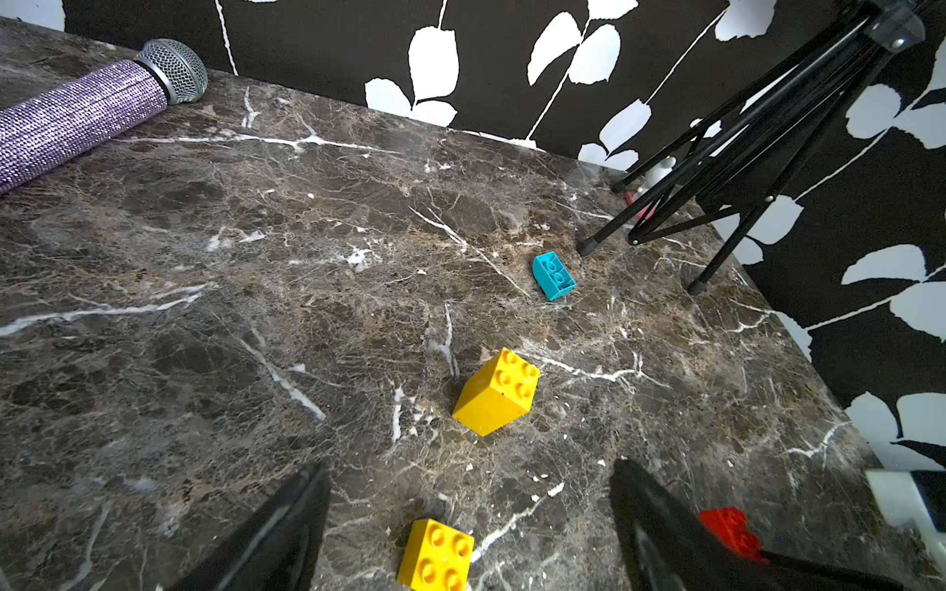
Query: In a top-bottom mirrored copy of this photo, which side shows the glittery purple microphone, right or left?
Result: Left
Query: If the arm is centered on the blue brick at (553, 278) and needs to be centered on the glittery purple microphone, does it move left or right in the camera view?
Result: Left
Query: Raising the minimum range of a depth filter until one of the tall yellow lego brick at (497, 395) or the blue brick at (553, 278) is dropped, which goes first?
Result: The tall yellow lego brick
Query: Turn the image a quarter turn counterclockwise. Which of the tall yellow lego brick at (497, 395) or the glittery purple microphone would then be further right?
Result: The tall yellow lego brick
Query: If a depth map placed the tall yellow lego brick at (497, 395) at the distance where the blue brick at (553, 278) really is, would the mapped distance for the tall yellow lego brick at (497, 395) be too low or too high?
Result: Too high
